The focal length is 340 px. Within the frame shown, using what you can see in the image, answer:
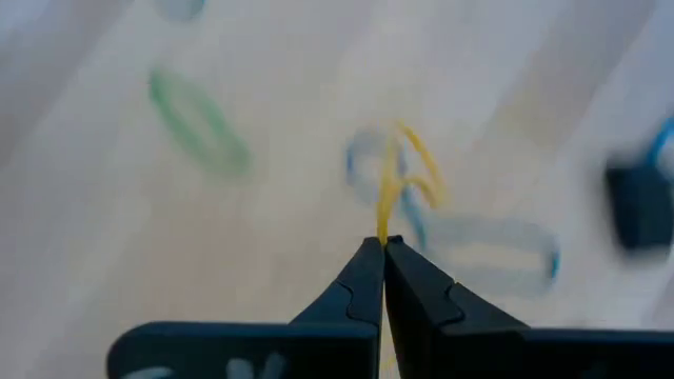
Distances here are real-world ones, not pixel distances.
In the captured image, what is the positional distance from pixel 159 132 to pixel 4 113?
0.332 ft

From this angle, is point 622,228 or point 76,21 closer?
point 622,228

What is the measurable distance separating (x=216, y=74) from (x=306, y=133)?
0.228 feet

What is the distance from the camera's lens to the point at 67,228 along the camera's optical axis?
208 mm

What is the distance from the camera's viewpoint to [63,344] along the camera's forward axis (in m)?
0.203

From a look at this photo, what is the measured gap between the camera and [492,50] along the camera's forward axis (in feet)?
0.696

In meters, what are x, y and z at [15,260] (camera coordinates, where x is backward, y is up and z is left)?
(-0.207, -0.041, 0.199)

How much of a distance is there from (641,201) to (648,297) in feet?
0.194

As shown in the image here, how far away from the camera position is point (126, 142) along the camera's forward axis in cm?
21.2

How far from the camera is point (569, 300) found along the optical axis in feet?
0.656

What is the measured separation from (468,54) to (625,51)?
3.84 inches

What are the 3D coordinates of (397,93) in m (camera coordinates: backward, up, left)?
(-0.211, 0.062, -0.036)

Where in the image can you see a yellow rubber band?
(405, 167)

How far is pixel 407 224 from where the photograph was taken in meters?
0.205

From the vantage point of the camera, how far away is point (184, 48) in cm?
21.6

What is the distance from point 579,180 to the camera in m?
0.205
